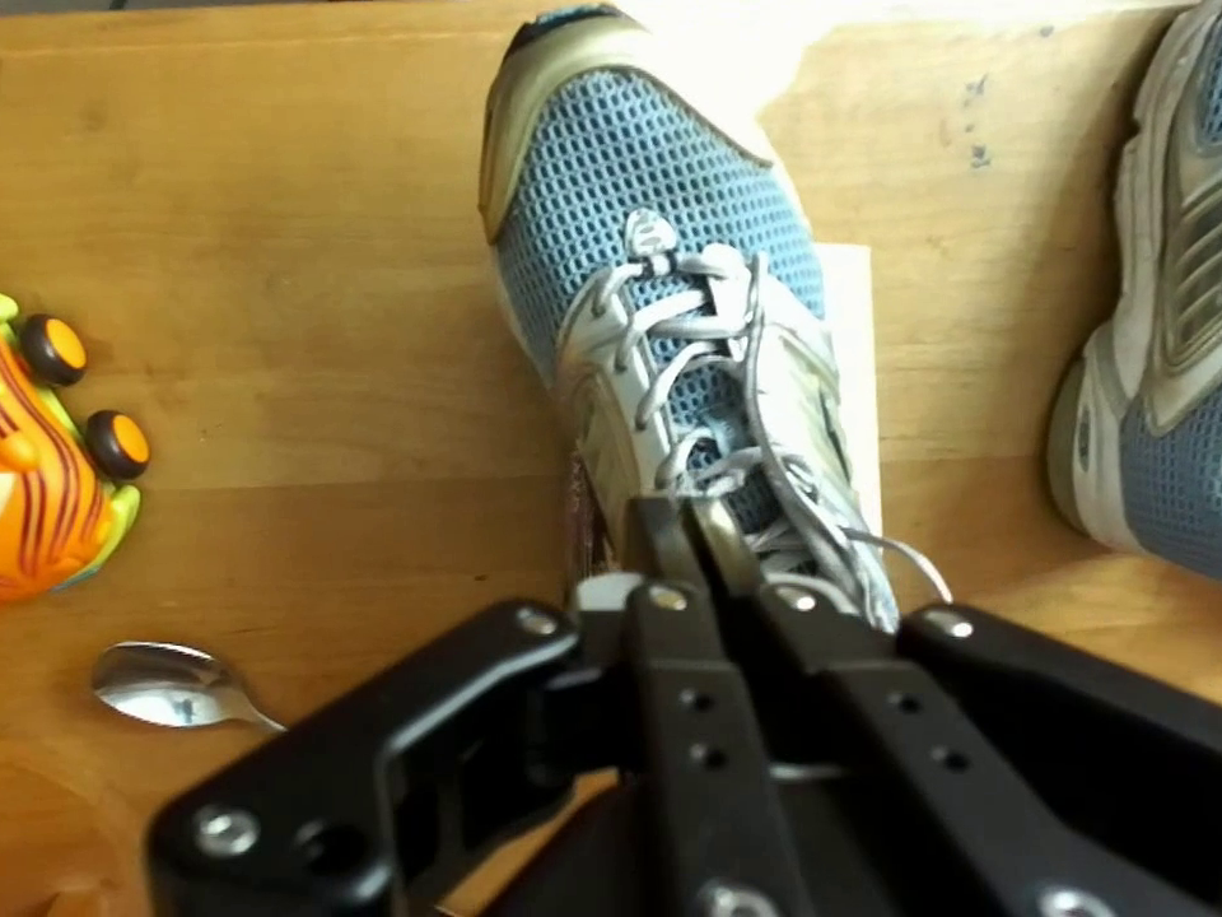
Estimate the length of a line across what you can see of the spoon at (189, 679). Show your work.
Actual size ≈ 3.6 cm
Endpoints: (186, 727), (192, 648)
Size in pixels = √((192 - 186)² + (727 - 648)²) = 79 px
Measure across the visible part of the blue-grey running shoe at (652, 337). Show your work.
Actual size ≈ 9.2 cm
Endpoints: (537, 367), (822, 295)
Size in pixels = √((822 - 537)² + (367 - 295)²) = 294 px
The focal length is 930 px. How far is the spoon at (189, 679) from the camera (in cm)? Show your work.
Depth = focal length · actual size / size in pixels = 930 · 3.6 / 79 = 42.4 cm
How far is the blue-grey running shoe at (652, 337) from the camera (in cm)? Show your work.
Depth = focal length · actual size / size in pixels = 930 · 9.2 / 294 = 29.1 cm
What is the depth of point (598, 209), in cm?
27.3
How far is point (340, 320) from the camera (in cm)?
37.7
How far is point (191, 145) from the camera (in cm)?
35.6
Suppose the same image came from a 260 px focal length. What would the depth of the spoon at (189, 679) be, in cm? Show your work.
Depth = focal length · actual size / size in pixels = 260 · 3.6 / 79 = 11.8 cm
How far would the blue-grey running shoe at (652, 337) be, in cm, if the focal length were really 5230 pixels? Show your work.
Depth = focal length · actual size / size in pixels = 5230 · 9.2 / 294 = 163.7 cm
